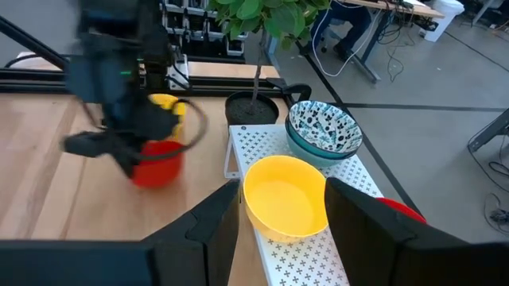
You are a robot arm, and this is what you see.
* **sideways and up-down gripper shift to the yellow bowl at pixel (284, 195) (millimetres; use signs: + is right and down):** [29, 140]
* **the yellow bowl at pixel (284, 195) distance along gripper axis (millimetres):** 223
